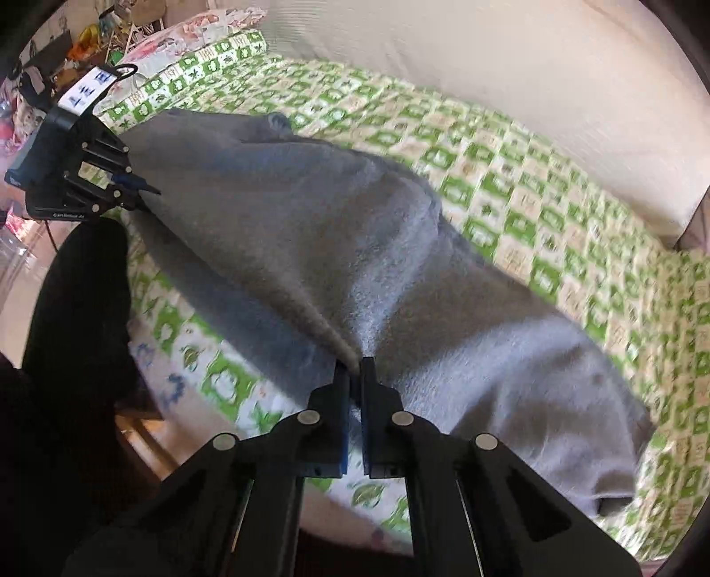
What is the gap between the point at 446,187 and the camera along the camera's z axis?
271 mm

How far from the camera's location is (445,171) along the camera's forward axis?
283mm

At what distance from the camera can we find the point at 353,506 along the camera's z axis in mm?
141

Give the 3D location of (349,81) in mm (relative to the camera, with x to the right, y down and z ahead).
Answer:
(-7, -389, 392)

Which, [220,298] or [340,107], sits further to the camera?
[340,107]

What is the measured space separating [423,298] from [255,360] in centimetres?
11.7

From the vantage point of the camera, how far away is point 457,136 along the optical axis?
314 mm

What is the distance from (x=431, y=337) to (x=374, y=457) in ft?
0.35

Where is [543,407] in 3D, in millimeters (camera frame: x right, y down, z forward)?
(136, 81, 148)

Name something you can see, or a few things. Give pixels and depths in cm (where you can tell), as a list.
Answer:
- green-and-white checked bedsheet [510, 178]: 28.1 cm
- grey fleece pants [311, 230]

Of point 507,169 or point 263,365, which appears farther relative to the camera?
point 507,169

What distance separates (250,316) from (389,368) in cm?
9.3

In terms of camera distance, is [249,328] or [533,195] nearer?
[249,328]

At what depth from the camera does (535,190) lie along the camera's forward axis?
0.902 ft

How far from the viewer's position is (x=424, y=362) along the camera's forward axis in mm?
155

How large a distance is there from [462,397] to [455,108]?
1.451 feet

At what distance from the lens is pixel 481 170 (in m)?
0.28

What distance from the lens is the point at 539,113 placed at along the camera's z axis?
1.128 feet
